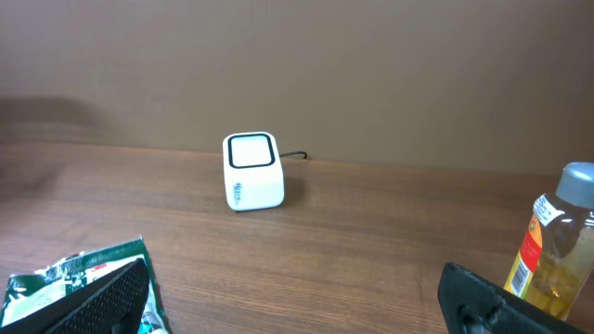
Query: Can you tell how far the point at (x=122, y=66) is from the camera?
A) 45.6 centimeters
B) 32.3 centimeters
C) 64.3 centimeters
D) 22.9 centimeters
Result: C
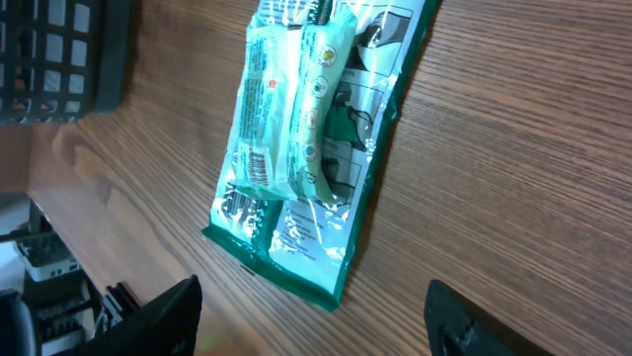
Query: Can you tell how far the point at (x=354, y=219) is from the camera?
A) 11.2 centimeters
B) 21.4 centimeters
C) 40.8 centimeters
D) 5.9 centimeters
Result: B
